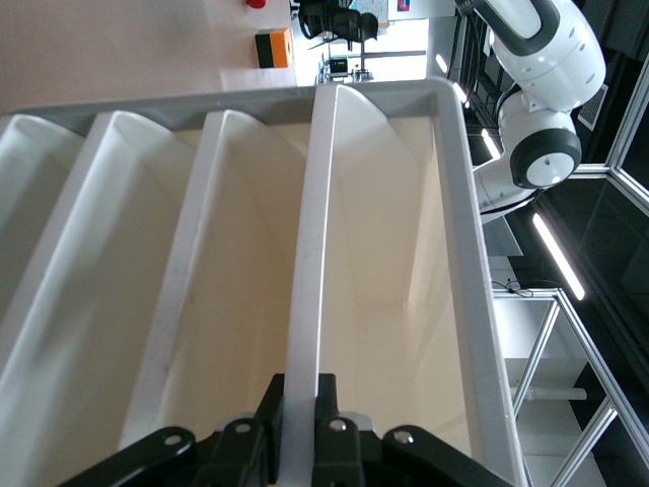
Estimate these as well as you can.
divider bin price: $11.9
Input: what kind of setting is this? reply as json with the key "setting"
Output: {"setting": "indoor robotics lab or workshop"}
Input: From where this photo was taken, how far away is the spot at (309, 254)?
Output: approx. 17.1 centimeters
Input: Which one is more in the foreground, the spot at pixel (370, 458) or the spot at pixel (45, 185)?
Output: the spot at pixel (370, 458)
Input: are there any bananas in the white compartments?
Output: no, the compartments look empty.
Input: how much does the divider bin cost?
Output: $11.9
Input: I'd like the distance from the camera to the spot at pixel (202, 51).
Output: approx. 56.7 centimeters
Input: How far off is the spot at pixel (104, 369) from whoever took this picture?
Output: approx. 22.0 centimeters
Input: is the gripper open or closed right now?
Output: mostly closed, around a divider
